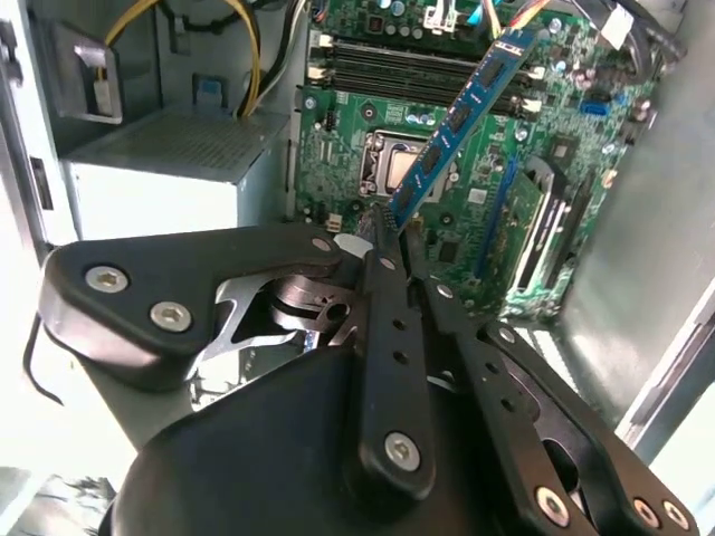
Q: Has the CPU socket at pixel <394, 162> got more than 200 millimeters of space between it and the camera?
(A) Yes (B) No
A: A
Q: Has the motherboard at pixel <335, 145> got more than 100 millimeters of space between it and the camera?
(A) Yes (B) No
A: A
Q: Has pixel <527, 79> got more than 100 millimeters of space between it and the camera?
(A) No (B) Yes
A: B
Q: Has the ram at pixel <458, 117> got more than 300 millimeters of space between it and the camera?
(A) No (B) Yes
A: A
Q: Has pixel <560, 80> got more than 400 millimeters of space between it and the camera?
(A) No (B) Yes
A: A
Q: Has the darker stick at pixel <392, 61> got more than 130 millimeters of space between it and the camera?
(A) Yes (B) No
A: A
